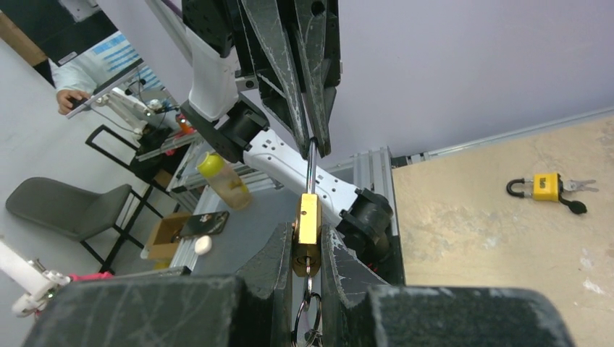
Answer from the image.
larger camera distance the spot at <478, 132> or the spot at <313, 142>: the spot at <478, 132>
range to the spot at <74, 179>: 2.27 m
the spot at <596, 304> depth estimate: 0.41 m
range to the spot at <440, 209>: 0.61 m
closer to camera (the spot at <422, 243> vs the spot at <591, 274>): the spot at <591, 274>
distance between the spot at <591, 274> and the spot at <313, 142>: 0.49 m
